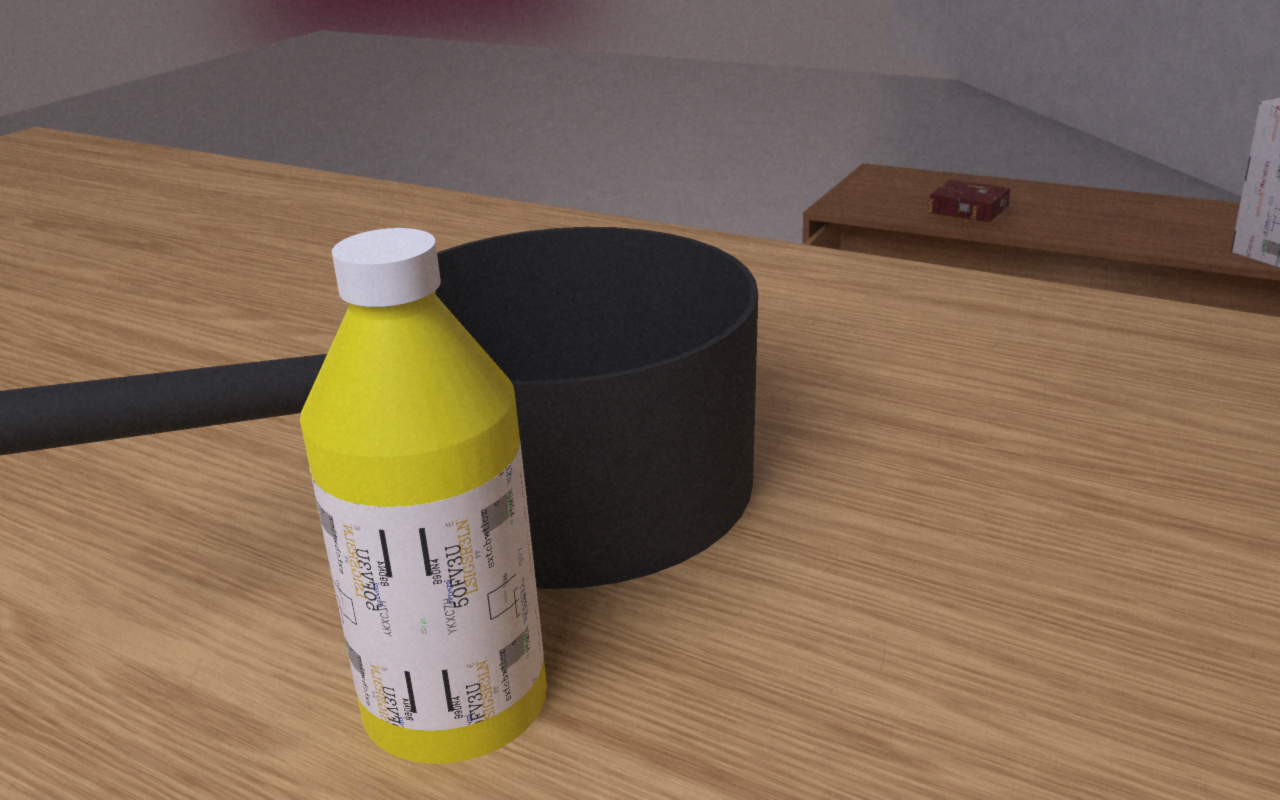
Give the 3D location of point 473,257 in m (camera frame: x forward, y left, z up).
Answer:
(0.576, 0.081, 0.069)

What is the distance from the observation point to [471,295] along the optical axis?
582 millimetres

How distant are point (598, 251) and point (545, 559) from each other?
0.178 m

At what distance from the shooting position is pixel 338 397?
1.150ft

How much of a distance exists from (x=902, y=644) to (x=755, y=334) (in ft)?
0.464

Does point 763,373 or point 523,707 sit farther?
point 763,373

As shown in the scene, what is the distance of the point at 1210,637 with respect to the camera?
43.9cm

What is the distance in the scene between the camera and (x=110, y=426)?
1.346ft

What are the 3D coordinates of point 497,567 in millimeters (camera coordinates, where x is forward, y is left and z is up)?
(377, 45, -53)

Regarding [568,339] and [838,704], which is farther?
[568,339]

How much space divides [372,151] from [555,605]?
151.92 inches

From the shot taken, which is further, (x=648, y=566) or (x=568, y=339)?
(x=568, y=339)

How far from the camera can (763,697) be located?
422mm

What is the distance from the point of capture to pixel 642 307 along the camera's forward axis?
0.595 meters

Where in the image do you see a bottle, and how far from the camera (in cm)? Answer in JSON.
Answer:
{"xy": [423, 512], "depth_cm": 35.5}

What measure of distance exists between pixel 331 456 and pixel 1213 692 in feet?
1.014

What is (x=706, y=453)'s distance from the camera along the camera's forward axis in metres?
0.480

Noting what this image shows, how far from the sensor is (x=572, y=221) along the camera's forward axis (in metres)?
0.880
